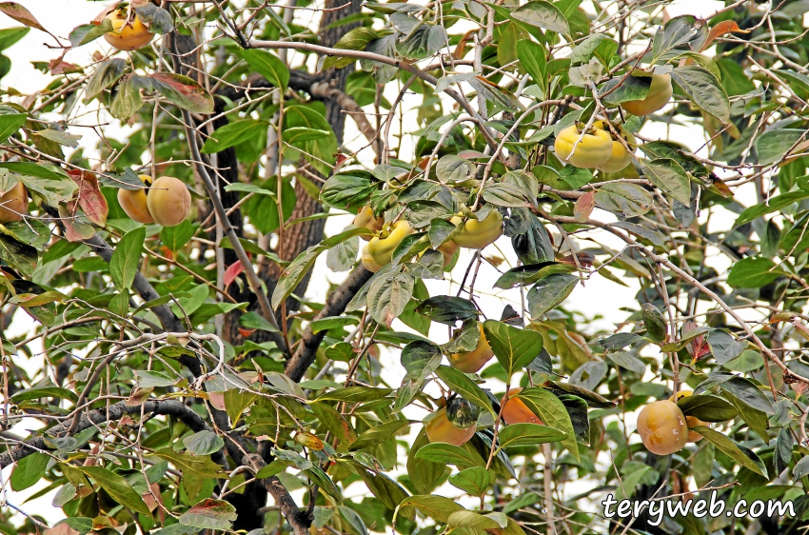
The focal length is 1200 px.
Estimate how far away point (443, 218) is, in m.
1.276
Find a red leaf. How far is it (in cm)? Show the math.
Pixel: (90, 197)
Endpoints: (77, 170), (103, 226)
Size in the image = √((103 - 77)² + (226 - 170)²) = 62 px
True size ≈ 7.8 cm
Distance from the camera = focal length · true size / size in the image = 1200 · 7.8 / 62 = 151.0 cm
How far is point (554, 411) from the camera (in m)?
1.326
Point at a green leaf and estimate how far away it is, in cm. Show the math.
Pixel: (306, 265)
Endpoints: (271, 301), (365, 227)
Size in the image = √((365 - 271)² + (301 - 227)²) = 120 px
True size ≈ 13.9 cm
Distance from the camera = focal length · true size / size in the image = 1200 · 13.9 / 120 = 139.0 cm
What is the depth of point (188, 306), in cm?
188.8
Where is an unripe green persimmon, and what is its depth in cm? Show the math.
Pixel: (584, 148)
Endpoints: (553, 145), (611, 149)
Size in the image = √((611 - 553)² + (149 - 145)²) = 58 px
True size ≈ 6.4 cm
Distance from the camera = focal length · true size / size in the image = 1200 · 6.4 / 58 = 132.4 cm
